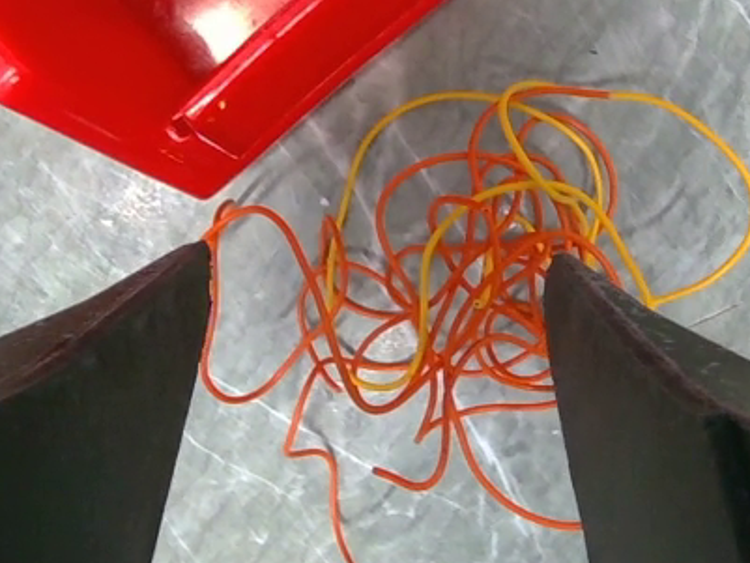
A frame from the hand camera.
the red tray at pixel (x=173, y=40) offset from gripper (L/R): 6.1 centimeters to the left
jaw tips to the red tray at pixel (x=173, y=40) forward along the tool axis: 8.0 centimeters
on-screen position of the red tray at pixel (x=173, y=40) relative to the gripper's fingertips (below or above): above
